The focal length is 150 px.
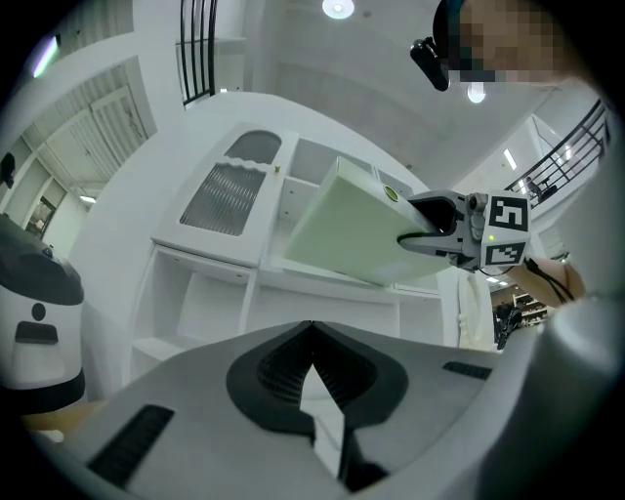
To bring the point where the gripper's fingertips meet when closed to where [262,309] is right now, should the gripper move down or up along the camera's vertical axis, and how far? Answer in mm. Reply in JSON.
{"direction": "down", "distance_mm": 162}

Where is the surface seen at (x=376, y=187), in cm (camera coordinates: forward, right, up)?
(17.3, 8.2, 7.9)

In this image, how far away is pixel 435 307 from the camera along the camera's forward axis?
488 millimetres

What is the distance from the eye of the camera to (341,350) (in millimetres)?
75

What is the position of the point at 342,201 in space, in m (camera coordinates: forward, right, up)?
(0.176, 0.037, 0.059)

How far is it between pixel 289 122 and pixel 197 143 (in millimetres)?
814

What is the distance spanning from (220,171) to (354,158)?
0.602 m

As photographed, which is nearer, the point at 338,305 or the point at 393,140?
the point at 338,305

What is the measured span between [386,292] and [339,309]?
0.756 ft

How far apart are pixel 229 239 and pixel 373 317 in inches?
25.54

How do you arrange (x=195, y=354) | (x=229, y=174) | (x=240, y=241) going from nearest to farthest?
1. (x=195, y=354)
2. (x=240, y=241)
3. (x=229, y=174)

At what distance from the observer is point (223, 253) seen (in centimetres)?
30.1

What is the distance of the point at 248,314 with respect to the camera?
0.957 feet

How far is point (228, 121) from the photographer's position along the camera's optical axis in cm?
91.3

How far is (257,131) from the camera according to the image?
1.694 ft

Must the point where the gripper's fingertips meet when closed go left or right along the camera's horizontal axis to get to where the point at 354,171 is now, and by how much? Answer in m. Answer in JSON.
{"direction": "right", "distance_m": 0.044}

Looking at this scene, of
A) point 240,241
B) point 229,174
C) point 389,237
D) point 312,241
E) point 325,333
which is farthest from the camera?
point 229,174

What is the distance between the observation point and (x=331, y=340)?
82mm

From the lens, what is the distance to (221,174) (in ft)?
1.272

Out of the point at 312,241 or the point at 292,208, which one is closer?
the point at 312,241

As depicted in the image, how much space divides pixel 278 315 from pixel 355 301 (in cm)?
33.4

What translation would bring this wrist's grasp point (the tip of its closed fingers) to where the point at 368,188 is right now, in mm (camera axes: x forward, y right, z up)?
(54, 60, 126)

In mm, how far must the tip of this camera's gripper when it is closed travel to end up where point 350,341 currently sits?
37

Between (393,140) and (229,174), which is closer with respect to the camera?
(229,174)

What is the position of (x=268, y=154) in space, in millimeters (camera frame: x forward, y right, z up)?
(473, -162, 346)

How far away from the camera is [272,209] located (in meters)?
0.383

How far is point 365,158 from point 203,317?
1548mm
